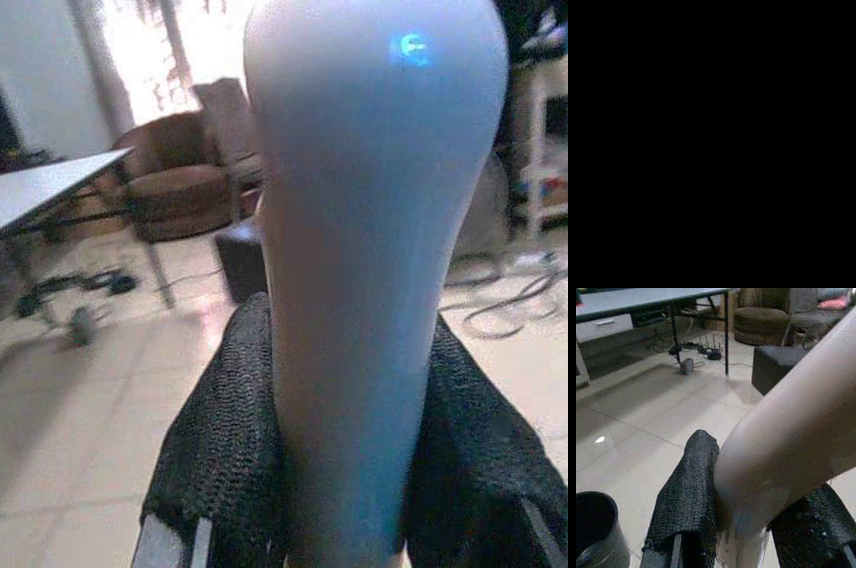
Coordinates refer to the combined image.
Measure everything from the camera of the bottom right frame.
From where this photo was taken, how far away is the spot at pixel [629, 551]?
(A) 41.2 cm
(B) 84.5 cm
(B)
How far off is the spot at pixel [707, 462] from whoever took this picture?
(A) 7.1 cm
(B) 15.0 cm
(A)
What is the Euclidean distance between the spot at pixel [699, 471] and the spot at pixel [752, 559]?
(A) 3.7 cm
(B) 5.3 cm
(B)
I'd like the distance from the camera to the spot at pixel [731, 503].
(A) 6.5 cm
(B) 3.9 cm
(A)
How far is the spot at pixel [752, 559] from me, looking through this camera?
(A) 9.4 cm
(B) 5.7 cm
(A)
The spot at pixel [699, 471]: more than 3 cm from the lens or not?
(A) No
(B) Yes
(B)
